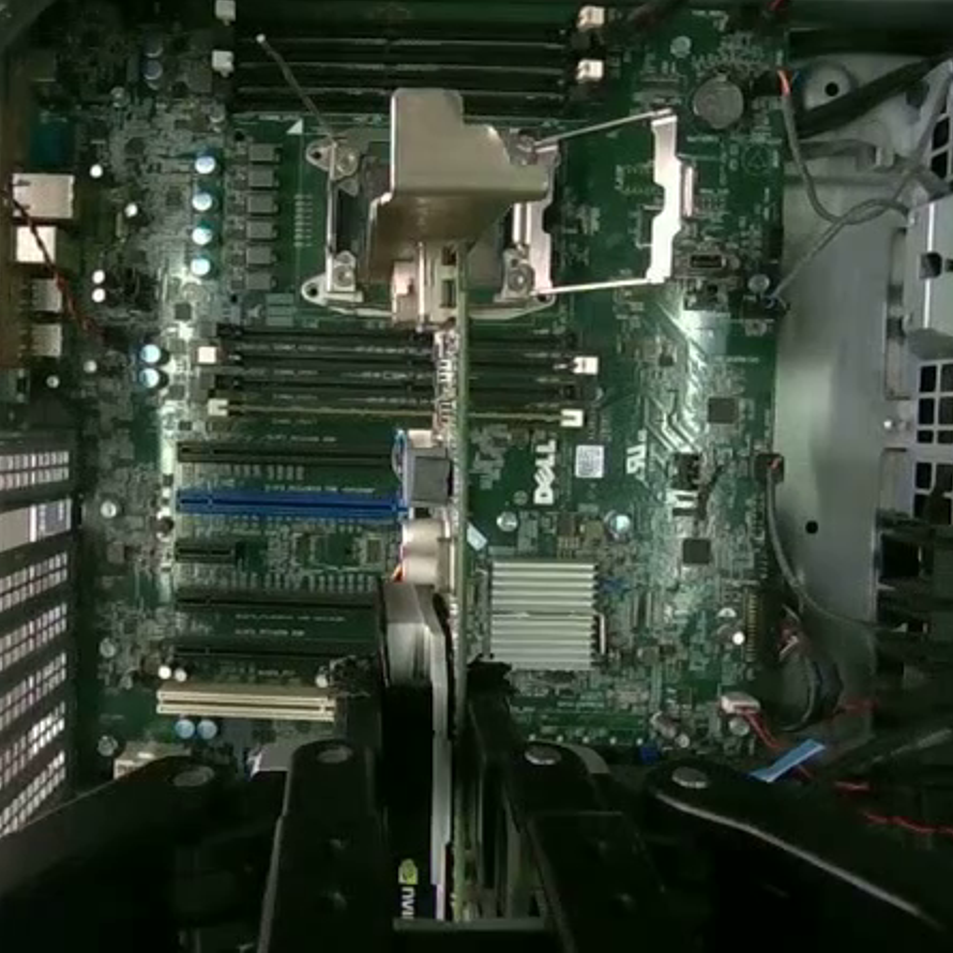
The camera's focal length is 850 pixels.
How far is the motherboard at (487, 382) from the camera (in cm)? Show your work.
Physical size ~ 29.7 cm
Endpoints: (50, 382), (772, 382)
Size in pixels = 772 - 50 = 722 px
Distance = focal length * physical size / size in pixels = 850 * 29.7 / 722 = 35.0 cm
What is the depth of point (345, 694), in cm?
13.6
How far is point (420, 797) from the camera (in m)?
0.135
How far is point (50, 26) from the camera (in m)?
0.341
